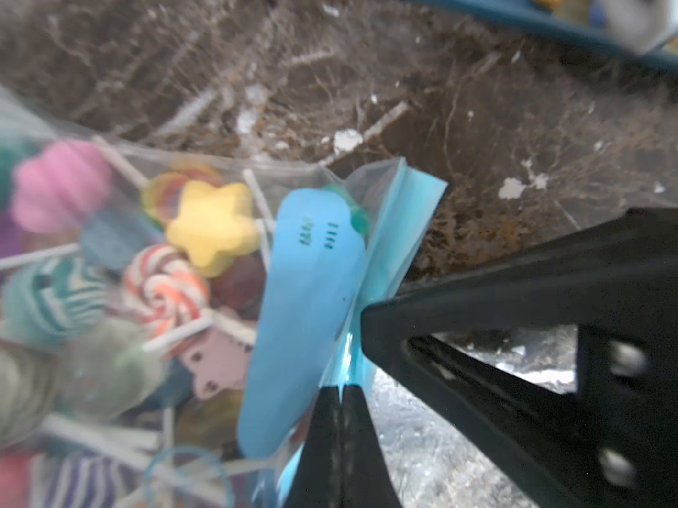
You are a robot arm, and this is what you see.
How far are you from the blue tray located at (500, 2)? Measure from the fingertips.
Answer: About 0.123 metres.
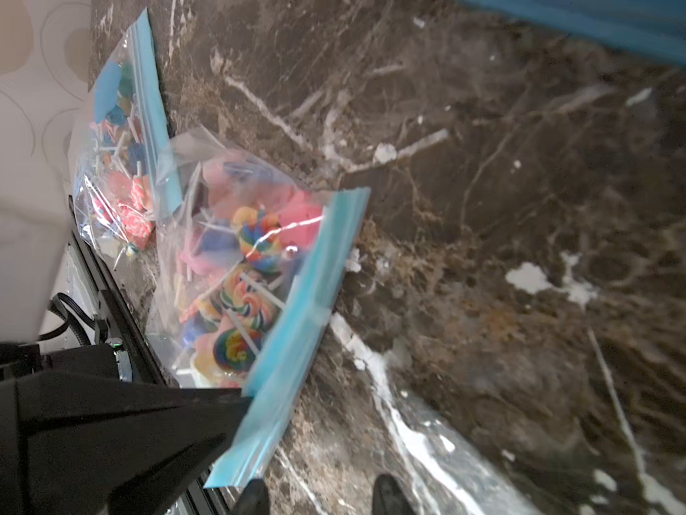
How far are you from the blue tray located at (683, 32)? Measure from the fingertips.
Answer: About 0.126 metres.
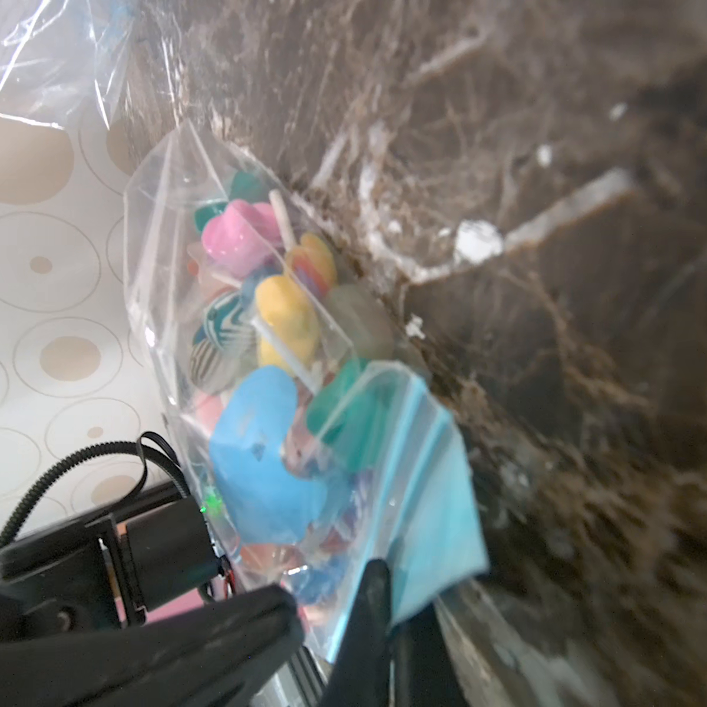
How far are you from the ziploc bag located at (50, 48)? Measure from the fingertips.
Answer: About 0.285 metres.
